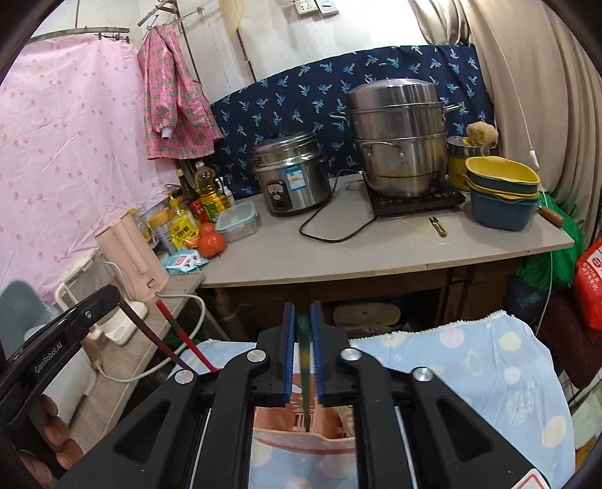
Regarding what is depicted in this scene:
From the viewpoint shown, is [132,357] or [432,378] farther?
[132,357]

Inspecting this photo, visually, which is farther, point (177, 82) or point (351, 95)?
point (177, 82)

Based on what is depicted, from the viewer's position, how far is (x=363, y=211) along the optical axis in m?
0.697

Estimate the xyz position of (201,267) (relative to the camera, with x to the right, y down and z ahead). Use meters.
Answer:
(-0.322, 0.046, 0.689)

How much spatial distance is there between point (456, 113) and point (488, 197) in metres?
0.478

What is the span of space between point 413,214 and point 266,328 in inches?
26.59

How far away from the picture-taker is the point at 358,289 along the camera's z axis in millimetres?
640

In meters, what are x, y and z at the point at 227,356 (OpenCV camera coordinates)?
(-0.149, 0.206, 0.414)

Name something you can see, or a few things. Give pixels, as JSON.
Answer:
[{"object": "green chopstick", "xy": [306, 380]}]

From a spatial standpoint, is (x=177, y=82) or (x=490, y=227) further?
(x=177, y=82)

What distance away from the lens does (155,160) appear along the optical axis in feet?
2.757

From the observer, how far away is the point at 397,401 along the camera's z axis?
0.205 ft

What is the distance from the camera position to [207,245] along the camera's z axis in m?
0.697

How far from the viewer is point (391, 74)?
654 mm

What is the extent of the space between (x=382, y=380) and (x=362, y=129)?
62.3cm

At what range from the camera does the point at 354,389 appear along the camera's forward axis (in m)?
0.065

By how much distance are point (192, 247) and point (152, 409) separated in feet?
2.538

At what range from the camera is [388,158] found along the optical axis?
53.7 centimetres
